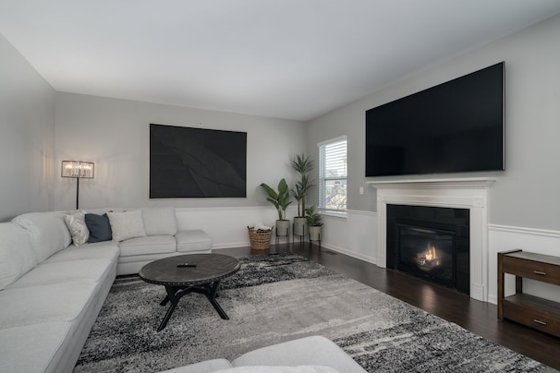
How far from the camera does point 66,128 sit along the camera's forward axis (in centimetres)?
431

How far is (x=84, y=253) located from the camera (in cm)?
291

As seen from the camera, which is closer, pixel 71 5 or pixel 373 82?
pixel 71 5

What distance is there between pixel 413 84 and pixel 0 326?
177 inches

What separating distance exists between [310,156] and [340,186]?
1.17m

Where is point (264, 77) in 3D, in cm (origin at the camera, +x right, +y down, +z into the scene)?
(-21, -148, 378)

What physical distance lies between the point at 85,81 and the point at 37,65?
562mm

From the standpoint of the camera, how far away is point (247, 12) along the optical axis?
239 centimetres

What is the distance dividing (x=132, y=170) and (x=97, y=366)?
11.7ft

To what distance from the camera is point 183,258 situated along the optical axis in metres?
2.89

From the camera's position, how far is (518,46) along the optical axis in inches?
106

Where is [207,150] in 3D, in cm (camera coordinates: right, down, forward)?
(-137, -67, 524)

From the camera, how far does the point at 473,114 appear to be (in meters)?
2.97

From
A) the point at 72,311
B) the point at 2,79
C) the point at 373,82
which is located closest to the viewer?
the point at 72,311

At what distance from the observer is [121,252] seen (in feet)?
11.3

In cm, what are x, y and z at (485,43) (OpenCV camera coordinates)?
(214, -148, 292)

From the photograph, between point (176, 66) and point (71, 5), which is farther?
point (176, 66)

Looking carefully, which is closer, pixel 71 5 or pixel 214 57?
pixel 71 5

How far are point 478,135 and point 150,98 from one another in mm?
4664

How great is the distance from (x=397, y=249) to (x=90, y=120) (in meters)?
5.12

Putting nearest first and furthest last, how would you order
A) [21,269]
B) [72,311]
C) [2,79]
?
[72,311], [21,269], [2,79]

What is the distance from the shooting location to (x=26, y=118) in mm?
3244

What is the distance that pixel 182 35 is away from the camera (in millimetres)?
2754
